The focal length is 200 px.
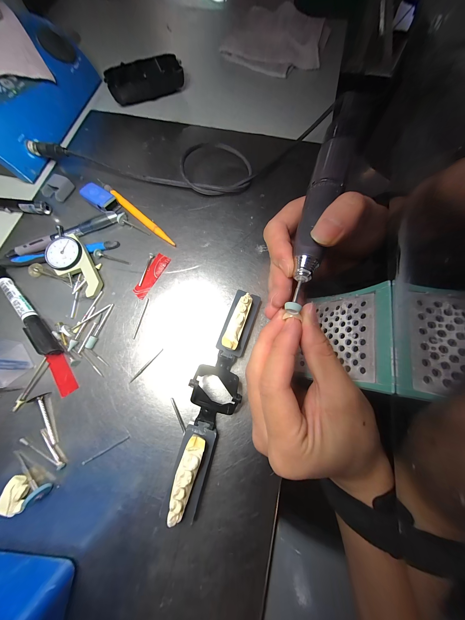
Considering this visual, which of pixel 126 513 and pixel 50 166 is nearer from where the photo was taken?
pixel 126 513

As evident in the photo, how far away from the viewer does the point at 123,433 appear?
175mm

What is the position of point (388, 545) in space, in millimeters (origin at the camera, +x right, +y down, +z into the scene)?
(99, 149, 124)

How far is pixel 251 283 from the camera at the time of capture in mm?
216

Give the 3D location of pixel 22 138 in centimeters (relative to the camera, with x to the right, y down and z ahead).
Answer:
(-25.8, -21.1, 24.1)

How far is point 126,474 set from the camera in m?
0.17

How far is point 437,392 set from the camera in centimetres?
11.6

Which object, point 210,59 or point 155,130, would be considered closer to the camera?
point 155,130

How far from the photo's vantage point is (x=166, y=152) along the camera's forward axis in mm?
275

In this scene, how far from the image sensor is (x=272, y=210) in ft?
0.80

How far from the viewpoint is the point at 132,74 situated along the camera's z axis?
0.933ft

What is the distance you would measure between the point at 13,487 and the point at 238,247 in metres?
0.29

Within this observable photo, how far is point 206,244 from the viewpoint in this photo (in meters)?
0.23

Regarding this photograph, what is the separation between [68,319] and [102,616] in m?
0.24

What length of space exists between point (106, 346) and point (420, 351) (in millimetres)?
256

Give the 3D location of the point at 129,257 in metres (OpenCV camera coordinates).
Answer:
(-0.119, -0.061, 0.226)

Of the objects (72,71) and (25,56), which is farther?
(72,71)

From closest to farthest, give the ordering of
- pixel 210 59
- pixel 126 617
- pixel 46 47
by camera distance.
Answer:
pixel 126 617 → pixel 46 47 → pixel 210 59

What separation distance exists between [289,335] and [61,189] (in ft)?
1.05

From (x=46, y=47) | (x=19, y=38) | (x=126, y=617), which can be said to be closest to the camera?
(x=126, y=617)

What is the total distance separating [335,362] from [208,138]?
1.065 feet

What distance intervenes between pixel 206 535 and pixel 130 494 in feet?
0.23

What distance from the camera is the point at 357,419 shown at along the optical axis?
0.12 m
